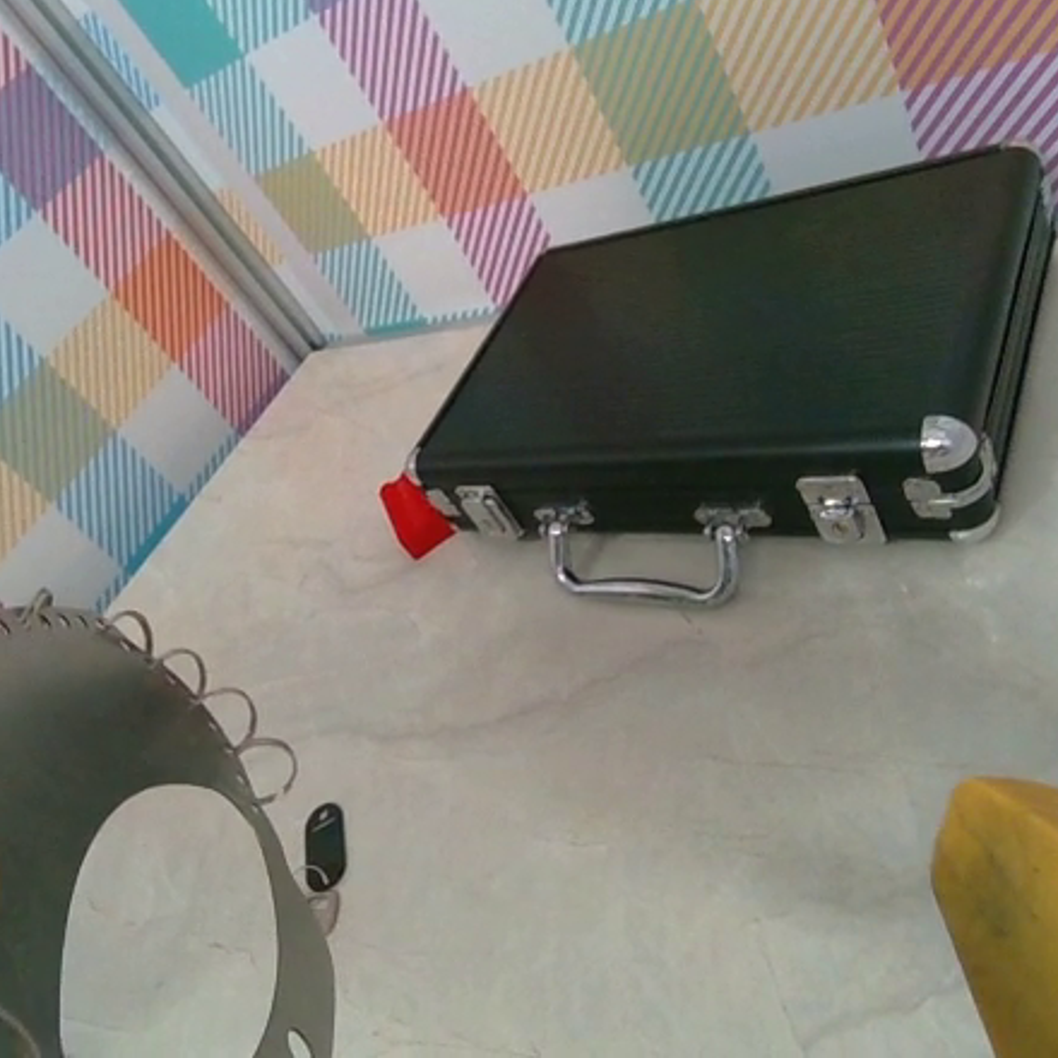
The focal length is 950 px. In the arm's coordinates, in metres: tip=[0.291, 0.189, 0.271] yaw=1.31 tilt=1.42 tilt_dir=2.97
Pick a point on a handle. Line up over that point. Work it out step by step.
Handle: at (724, 530)
Going straight down, the gripper lands: below the picture
Gap right in the picture ≈ 0.013 m
Gap up in the picture ≈ 0.275 m
Picture right, in the arm's axes = (cos(yaw), sin(yaw)) = (cos(1.31), sin(1.31)) = (0.258, 0.966)
Picture up, in the arm's axes = (-sin(yaw), cos(yaw)) = (-0.966, 0.258)
Move = gap right × picture right + gap up × picture up = 0.013 × (0.258, 0.966) + 0.275 × (-0.966, 0.258) = (-0.262, 0.084) m
Goal = tip + move = (0.291, 0.189) + (-0.262, 0.084) = (0.029, 0.273) m
Distance to move = √((-0.262)² + 0.084²) = 0.275 m
Lined up before moving (within 0.02 m)? 0.275 ≥ 0.02, so no
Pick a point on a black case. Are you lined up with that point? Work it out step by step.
Black case: at (799, 361)
Going straight down, the gripper lands: below the picture
Gap right in the picture ≈ 0.073 m
Gap up in the picture ≈ 0.313 m
Picture right, in the arm's axes = (cos(yaw), sin(yaw)) = (cos(1.31), sin(1.31)) = (0.258, 0.966)
Picture up, in the arm's axes = (-sin(yaw), cos(yaw)) = (-0.966, 0.258)
Move = gap right × picture right + gap up × picture up = 0.073 × (0.258, 0.966) + 0.313 × (-0.966, 0.258) = (-0.284, 0.151) m
Goal = tip + move = (0.291, 0.189) + (-0.284, 0.151) = (0.007, 0.340) m
Distance to move = √((-0.284)² + 0.151²) = 0.322 m
Lined up (within 0.02 m)? 0.322 ≥ 0.02, so no
